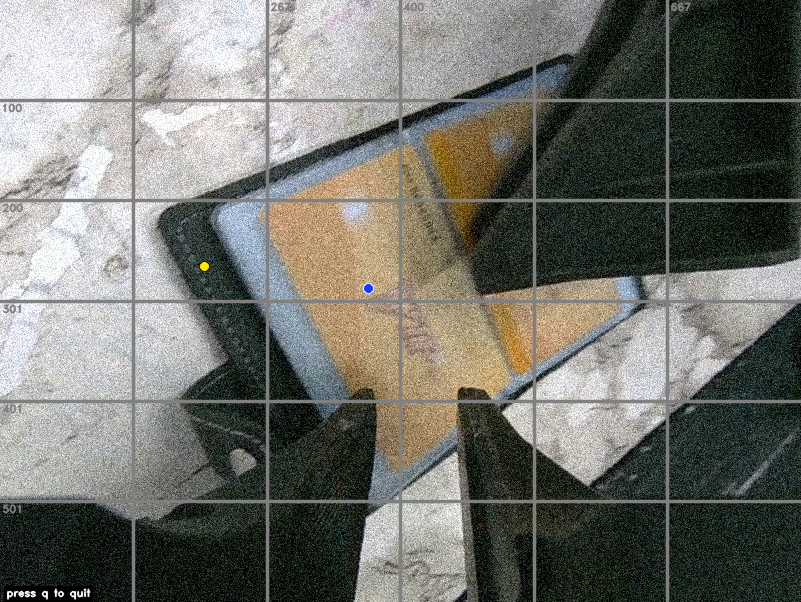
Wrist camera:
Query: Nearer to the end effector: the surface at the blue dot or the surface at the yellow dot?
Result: surface at the blue dot
